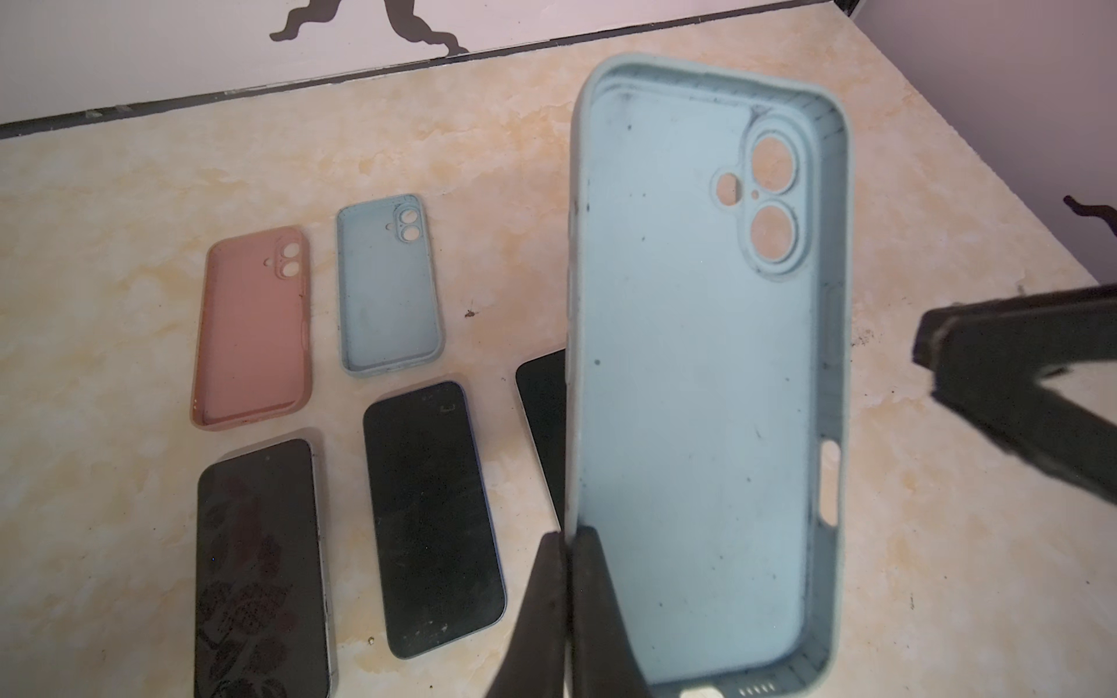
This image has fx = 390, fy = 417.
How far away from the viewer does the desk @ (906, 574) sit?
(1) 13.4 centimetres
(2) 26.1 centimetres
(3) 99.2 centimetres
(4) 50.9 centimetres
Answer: 2
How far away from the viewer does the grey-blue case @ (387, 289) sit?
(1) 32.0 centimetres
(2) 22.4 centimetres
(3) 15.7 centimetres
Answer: 1
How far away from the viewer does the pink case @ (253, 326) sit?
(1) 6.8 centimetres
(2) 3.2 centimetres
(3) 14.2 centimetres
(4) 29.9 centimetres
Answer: 4
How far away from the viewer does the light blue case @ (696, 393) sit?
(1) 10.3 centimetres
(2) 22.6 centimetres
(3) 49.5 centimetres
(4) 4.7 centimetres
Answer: 1
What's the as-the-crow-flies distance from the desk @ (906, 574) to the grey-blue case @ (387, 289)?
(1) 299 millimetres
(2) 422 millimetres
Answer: 2
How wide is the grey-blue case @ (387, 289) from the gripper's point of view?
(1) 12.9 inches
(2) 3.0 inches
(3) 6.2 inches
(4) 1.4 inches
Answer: 2
